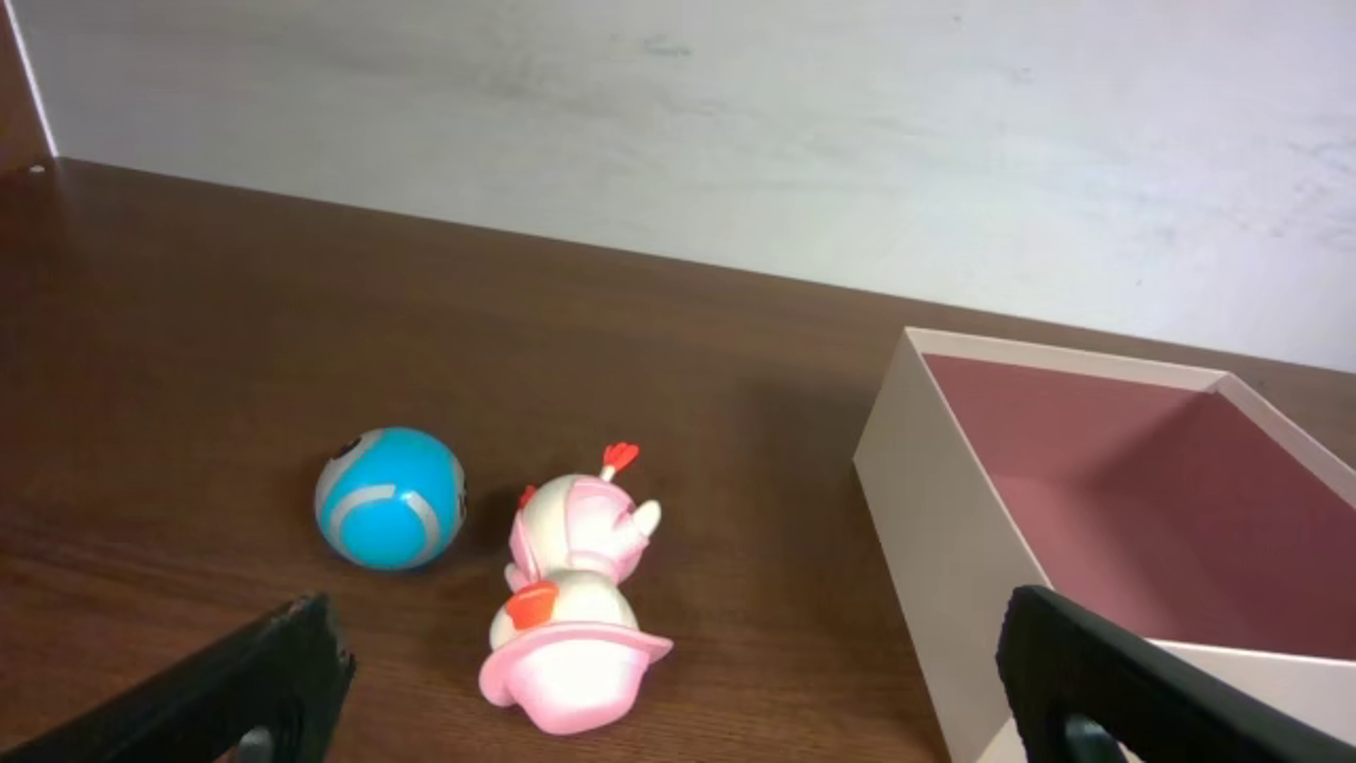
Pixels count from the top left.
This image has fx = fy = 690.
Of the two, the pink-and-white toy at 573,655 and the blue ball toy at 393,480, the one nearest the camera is the pink-and-white toy.
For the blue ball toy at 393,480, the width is 5 cm.
